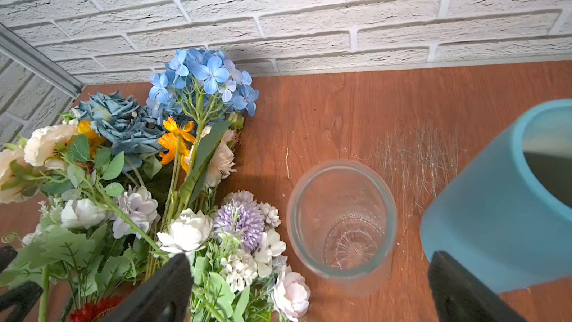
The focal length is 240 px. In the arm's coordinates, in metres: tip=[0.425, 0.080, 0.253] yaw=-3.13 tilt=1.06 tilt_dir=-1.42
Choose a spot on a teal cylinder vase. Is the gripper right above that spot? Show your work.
Teal cylinder vase: at (554, 205)
Spot straight below the gripper: (327, 275)
Gap right in the picture: about 0.110 m
Gap up in the picture: about 0.023 m
Picture right, in the arm's axes = (cos(yaw), sin(yaw)) = (cos(-3.13), sin(-3.13)) = (-1.000, -0.012)
Picture up, in the arm's axes = (-sin(yaw), cos(yaw)) = (0.012, -1.000)
Move = gap right * picture right + gap up * picture up = 0.110 * (-1.000, -0.012) + 0.023 * (0.012, -1.000) = (-0.110, -0.024) m
Goal = tip + move = (0.425, 0.080) + (-0.110, -0.024) = (0.315, 0.056) m
Length of the move = sqrt((-0.110)^2 + (-0.024)^2) = 0.113 m
Lined up (within 0.02 m)? 0.113 >= 0.02, so no
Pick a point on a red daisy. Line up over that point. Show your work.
Red daisy: at (84, 316)
Spot straight below the gripper: (327, 275)
Gap right in the picture: about -0.319 m
Gap up in the picture: about -0.026 m
Picture right, in the arm's axes = (cos(yaw), sin(yaw)) = (cos(-3.13), sin(-3.13)) = (-1.000, -0.012)
Picture up, in the arm's axes = (-sin(yaw), cos(yaw)) = (0.012, -1.000)
Move = gap right * picture right + gap up * picture up = -0.319 * (-1.000, -0.012) + (-0.026) * (0.012, -1.000) = (0.319, 0.030) m
Goal = tip + move = (0.425, 0.080) + (0.319, 0.030) = (0.744, 0.110) m
Length of the move = sqrt(0.319^2 + 0.030^2) = 0.320 m
Lined up already (within 0.02 m)? 0.320 >= 0.02, so no
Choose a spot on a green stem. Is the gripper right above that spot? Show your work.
Green stem: at (46, 270)
Spot straight below the gripper: (327, 275)
Gap right in the picture: about -0.398 m
Gap up in the picture: about 0.020 m
Picture right, in the arm's axes = (cos(yaw), sin(yaw)) = (cos(-3.13), sin(-3.13)) = (-1.000, -0.012)
Picture up, in the arm's axes = (-sin(yaw), cos(yaw)) = (0.012, -1.000)
Move = gap right * picture right + gap up * picture up = -0.398 * (-1.000, -0.012) + 0.020 * (0.012, -1.000) = (0.398, -0.015) m
Goal = tip + move = (0.425, 0.080) + (0.398, -0.015) = (0.823, 0.065) m
Length of the move = sqrt(0.398^2 + (-0.015)^2) = 0.398 m
Lined up (within 0.02 m)? 0.398 >= 0.02, so no
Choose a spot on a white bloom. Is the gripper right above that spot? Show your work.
White bloom: at (190, 229)
Spot straight below the gripper: (327, 275)
Gap right in the picture: about -0.161 m
Gap up in the picture: about 0.049 m
Picture right, in the arm's axes = (cos(yaw), sin(yaw)) = (cos(-3.13), sin(-3.13)) = (-1.000, -0.012)
Picture up, in the arm's axes = (-sin(yaw), cos(yaw)) = (0.012, -1.000)
Move = gap right * picture right + gap up * picture up = -0.161 * (-1.000, -0.012) + 0.049 * (0.012, -1.000) = (0.162, -0.047) m
Goal = tip + move = (0.425, 0.080) + (0.162, -0.047) = (0.587, 0.033) m
Length of the move = sqrt(0.162^2 + (-0.047)^2) = 0.169 m
Lined up (within 0.02 m)? 0.169 >= 0.02, so no
